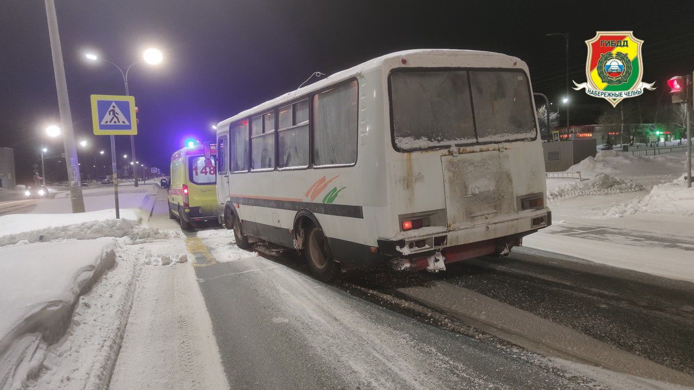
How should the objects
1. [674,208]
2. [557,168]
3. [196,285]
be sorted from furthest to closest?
[557,168], [674,208], [196,285]

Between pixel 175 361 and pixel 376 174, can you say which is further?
pixel 376 174

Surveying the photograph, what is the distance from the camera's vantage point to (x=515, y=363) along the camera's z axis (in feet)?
10.8

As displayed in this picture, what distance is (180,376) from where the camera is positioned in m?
3.43

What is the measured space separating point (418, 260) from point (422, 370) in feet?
5.65

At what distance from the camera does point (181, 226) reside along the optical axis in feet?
45.2

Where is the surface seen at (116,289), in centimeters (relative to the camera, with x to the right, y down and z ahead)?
(-323, 133, 571)

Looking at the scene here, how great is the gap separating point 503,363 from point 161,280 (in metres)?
5.52

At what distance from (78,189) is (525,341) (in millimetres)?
12726

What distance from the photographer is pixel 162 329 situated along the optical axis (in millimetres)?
4543

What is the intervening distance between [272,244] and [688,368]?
309 inches

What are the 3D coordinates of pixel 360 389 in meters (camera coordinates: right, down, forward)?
(0.10, 1.47, 3.08)

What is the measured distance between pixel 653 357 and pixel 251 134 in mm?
7041

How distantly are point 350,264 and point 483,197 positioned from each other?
1878mm

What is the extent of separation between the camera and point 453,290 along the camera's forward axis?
5234mm

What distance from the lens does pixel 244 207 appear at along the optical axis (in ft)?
29.1

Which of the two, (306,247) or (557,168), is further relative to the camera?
(557,168)

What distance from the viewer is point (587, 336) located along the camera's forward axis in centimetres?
369

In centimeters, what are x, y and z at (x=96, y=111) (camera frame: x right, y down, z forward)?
(-696, -233, 1133)

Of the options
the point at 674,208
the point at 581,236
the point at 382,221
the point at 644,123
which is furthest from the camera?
the point at 644,123

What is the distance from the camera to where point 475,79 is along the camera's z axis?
520 cm

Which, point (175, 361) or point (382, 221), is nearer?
point (175, 361)

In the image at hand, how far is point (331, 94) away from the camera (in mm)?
5516
